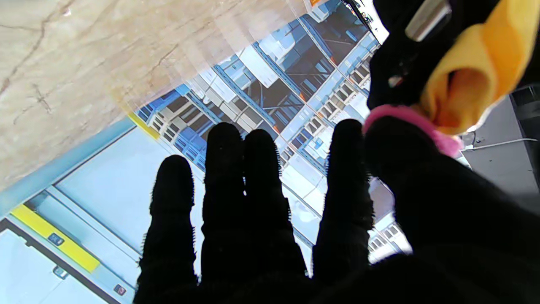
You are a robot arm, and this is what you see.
Is the distance from the camera to point column 533, row 168 greater than the distance to point column 51, row 238? Yes or no? Yes
Where along the depth axis is point column 44, row 248, counting from the camera? In cm, please. 33.0 cm
What distance separates point column 529, row 163 from the camera? In cm, please. 273.3 cm
Point column 27, row 96 — depth? In cm, please. 19.5 cm
Estimate the distance from the camera to point column 63, row 113. In cm, please. 26.2 cm
Estimate the camera's range to point column 286, row 40. In cm, please. 69.2 cm
How far are point column 51, row 238 and point column 27, row 96 from each other? In cm, please. 25.3 cm
